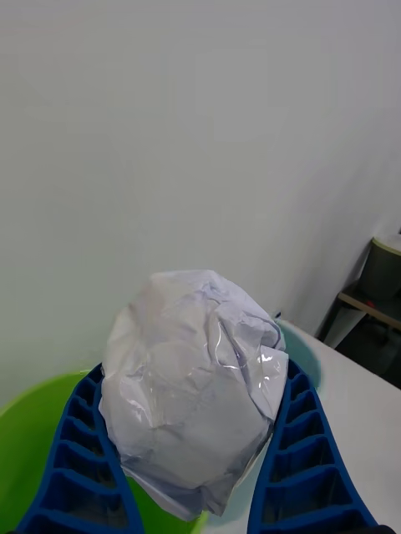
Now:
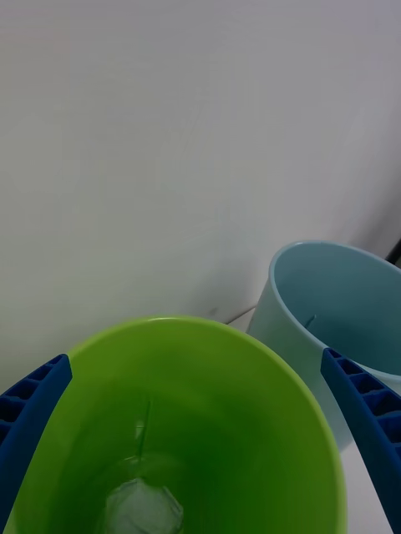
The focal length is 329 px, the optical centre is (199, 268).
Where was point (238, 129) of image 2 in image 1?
[159, 225]
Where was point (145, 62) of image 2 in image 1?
[83, 188]
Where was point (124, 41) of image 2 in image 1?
[68, 177]
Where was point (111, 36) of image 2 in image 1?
[58, 175]
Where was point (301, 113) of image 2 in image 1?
[211, 211]
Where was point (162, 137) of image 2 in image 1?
[98, 234]
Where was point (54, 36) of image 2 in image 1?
[19, 178]
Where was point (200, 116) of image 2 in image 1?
[127, 218]
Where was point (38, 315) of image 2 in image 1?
out of view
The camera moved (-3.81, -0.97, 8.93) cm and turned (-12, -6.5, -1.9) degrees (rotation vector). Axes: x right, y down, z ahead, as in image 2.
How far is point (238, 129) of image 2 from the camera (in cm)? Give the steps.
Same point in image 1: (159, 225)
Lens distortion: small
Without the rotation = (159, 225) rotated by (12, 6.5, 1.9) degrees = (198, 152)
Disparity in x = 198 - 238 = -40 px
Pixels from centre = 198 - 199 = -1 px
Depth = (focal length × move right - pixels from centre × move ahead) / disparity = (329 × (-3.81) - (-1) × 8.93) / (-40) = (-1253.49 - (-8.93)) / (-40) = -1244.56 / (-40) = 31.1 cm
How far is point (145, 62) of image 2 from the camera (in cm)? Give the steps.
Same point in image 1: (83, 188)
Lens distortion: small
Without the rotation = (83, 188) rotated by (12, 6.5, 1.9) degrees = (120, 111)
Disparity in y = 111 - 62 = 49 px
Pixels from centre = 111 - 268 = -157 px
Depth = (focal length × move down - pixels from centre × move ahead) / disparity = (329 × (-0.97) - (-157) × 8.93) / 49 = (-319.13 - (-1402.01)) / 49 = 1082.88 / 49 = 22.1 cm
